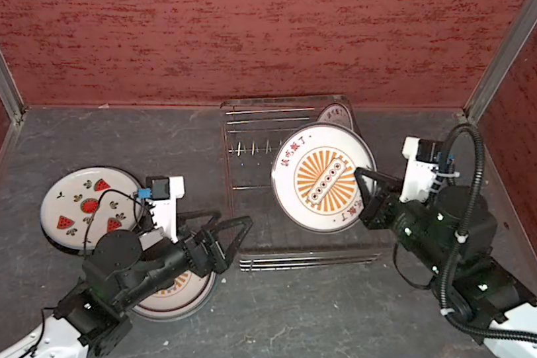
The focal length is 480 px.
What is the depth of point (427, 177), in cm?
65.5
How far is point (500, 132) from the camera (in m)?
1.189
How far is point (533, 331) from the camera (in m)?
0.511
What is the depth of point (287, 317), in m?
0.899
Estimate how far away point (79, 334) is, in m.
0.570
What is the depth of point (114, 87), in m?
1.230
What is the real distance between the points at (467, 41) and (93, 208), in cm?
94.0
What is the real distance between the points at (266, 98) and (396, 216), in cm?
62.2
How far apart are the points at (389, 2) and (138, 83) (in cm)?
62.1
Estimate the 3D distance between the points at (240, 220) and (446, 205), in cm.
26.6
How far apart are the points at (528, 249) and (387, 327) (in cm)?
42.0
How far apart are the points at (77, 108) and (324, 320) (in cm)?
79.9
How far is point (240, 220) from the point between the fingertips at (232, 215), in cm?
5.4
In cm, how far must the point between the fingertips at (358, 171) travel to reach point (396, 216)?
11.5
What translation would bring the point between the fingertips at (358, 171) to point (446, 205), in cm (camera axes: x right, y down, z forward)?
5.2, 3.4, -19.2
